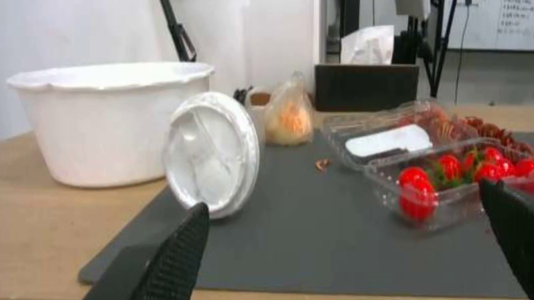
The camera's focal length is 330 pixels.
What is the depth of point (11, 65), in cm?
88.3
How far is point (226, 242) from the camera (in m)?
0.284
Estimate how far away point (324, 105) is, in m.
0.737
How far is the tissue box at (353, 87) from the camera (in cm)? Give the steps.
Actual size ≈ 22.7 cm
Endpoints: (315, 87), (417, 87)
Size in pixels = 417 - 315 = 102 px
Depth = focal length · actual size / size in pixels = 330 · 22.7 / 102 = 73.4 cm
